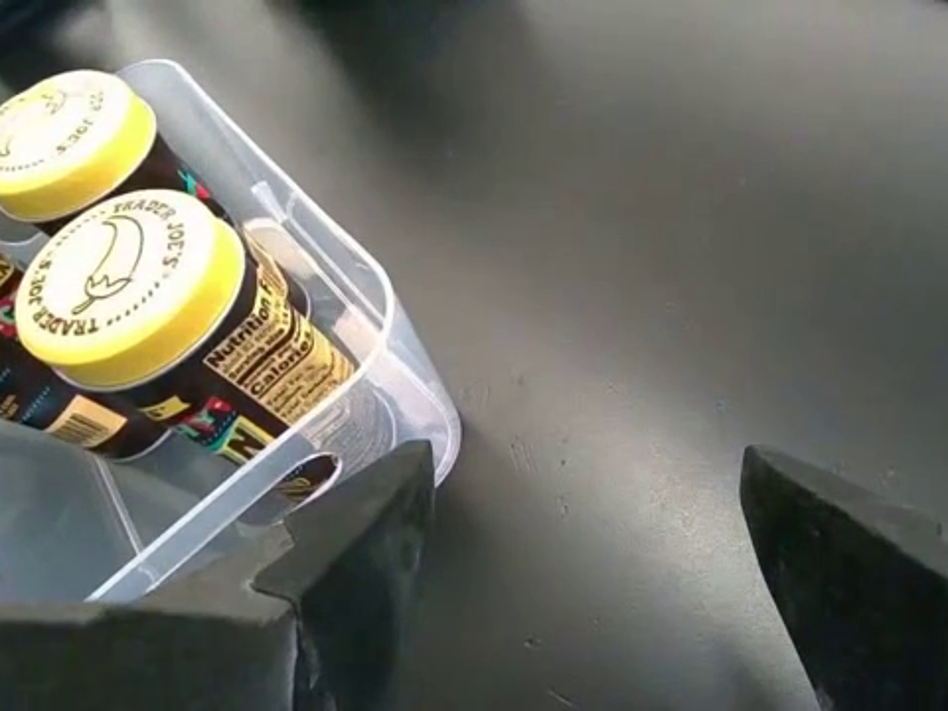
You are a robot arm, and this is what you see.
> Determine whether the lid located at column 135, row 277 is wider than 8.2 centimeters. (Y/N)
N
